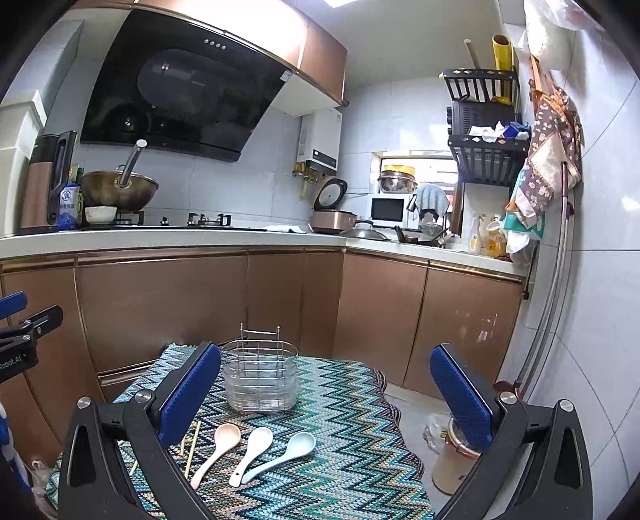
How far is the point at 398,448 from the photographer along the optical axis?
1.145 feet

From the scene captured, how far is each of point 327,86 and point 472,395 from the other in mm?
1562

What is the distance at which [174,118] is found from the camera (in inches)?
29.46

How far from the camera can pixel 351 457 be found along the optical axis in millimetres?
334

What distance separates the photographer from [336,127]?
5.524 ft

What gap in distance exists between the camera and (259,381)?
41.4 cm

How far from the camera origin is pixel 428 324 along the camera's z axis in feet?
3.430

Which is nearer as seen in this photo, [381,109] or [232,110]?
[232,110]

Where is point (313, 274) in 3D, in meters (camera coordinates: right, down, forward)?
(-0.057, 0.008, 1.109)

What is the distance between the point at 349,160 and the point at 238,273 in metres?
1.477

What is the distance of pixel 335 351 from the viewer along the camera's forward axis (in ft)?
4.491

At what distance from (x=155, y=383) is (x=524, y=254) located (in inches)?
46.35

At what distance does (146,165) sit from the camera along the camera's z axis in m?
0.856

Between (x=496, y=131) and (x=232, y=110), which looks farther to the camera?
(x=232, y=110)

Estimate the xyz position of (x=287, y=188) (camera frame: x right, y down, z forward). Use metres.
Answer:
(-0.268, -0.582, 1.624)

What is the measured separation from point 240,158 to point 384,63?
4.295 ft

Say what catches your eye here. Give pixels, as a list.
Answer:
- wire caddy [260,376]

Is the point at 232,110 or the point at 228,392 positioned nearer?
the point at 228,392
